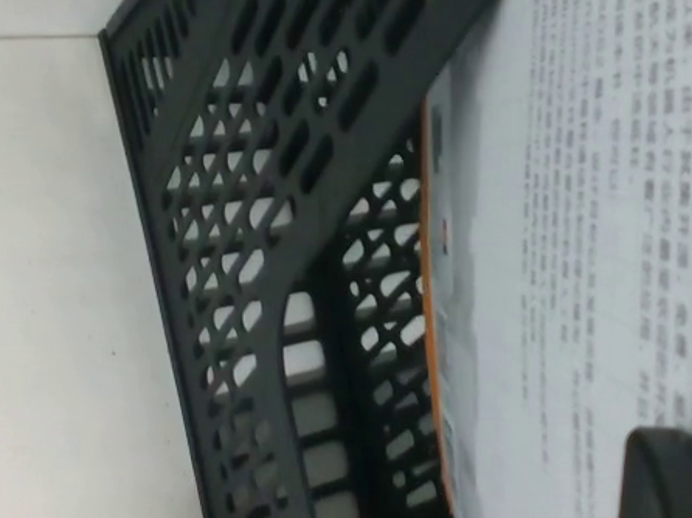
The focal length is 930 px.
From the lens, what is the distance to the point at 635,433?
0.359 ft

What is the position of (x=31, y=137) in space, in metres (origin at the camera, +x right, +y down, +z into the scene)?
(-0.150, -0.058, 0.455)

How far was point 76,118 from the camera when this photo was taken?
0.469 meters

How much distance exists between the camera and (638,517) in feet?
0.339

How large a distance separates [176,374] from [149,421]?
2.7cm

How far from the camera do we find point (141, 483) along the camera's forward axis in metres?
0.441

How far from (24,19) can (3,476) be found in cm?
21.4

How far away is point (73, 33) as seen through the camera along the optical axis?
47.4 cm

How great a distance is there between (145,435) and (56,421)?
0.135 feet

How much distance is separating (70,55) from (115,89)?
0.094 feet

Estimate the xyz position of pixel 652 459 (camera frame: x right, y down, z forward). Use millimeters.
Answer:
(33, 22, 100)

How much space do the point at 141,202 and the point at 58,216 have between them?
1.56 inches

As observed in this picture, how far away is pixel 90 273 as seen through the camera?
454 mm

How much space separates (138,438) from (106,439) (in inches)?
0.60

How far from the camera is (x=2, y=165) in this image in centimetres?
44.5

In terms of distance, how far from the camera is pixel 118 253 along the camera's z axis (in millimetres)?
464

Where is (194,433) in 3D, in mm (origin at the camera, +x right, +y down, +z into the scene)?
(-70, 81, 435)

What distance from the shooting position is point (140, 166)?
0.453 meters
